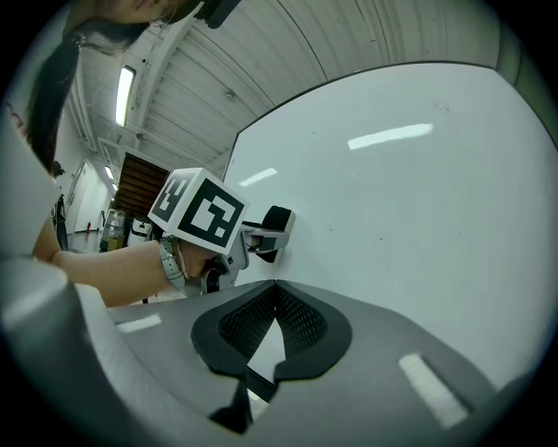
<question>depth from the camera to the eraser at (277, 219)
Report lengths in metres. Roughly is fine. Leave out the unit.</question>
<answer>0.25</answer>
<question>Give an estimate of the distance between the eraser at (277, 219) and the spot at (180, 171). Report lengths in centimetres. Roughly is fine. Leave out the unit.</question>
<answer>18</answer>
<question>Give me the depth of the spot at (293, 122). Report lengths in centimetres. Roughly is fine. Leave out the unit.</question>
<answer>33</answer>
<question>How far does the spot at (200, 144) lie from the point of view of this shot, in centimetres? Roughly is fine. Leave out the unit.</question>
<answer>196</answer>
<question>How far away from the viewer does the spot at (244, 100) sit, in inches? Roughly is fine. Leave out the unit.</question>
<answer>48</answer>
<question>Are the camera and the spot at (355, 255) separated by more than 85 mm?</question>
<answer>yes</answer>
